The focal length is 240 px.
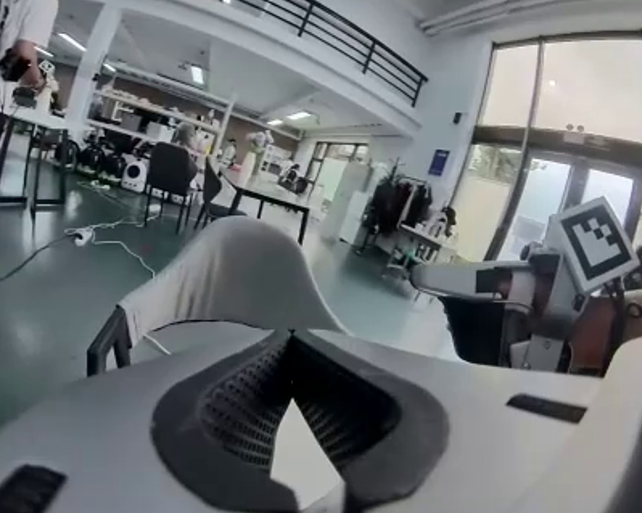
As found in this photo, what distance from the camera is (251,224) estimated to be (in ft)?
1.893

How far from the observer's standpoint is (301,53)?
2.750m

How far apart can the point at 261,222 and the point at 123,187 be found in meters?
3.043

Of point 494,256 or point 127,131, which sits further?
point 494,256

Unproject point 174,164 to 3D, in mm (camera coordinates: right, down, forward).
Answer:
(-1190, -726, 1660)

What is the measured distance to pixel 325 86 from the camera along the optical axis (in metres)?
3.163

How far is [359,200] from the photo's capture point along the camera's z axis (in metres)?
4.472

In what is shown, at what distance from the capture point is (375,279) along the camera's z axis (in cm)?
325.7

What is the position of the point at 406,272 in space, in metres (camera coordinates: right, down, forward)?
(1.222, 0.246, 3.491)

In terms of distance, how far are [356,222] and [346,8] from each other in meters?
3.858

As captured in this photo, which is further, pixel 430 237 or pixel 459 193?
pixel 459 193

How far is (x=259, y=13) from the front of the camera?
2.470 m

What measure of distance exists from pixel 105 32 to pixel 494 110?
588.4 cm

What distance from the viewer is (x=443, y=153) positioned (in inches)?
142.78

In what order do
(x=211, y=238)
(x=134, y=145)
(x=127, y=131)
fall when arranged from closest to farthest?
(x=211, y=238)
(x=127, y=131)
(x=134, y=145)

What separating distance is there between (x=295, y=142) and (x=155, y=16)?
13.898 feet

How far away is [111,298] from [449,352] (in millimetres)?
2506

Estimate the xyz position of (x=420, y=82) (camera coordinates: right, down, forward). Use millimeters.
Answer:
(2074, -3298, 3914)

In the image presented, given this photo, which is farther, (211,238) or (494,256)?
(494,256)

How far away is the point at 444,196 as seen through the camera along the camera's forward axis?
3.565 meters

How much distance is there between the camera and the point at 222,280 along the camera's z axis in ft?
1.823

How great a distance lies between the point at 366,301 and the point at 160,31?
17.159ft

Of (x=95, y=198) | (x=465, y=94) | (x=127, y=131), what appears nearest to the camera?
(x=95, y=198)
